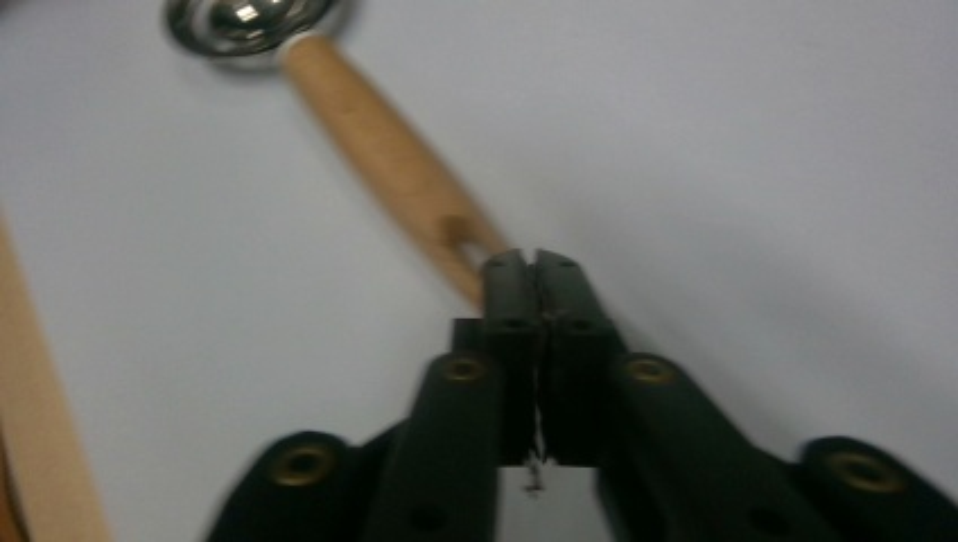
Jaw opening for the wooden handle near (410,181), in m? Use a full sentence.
The physical width of the wooden handle near (410,181) comes out to 0.020 m.
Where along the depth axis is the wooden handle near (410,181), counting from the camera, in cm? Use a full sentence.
Along the camera's viewing axis, the wooden handle near (410,181) is 13.8 cm out.
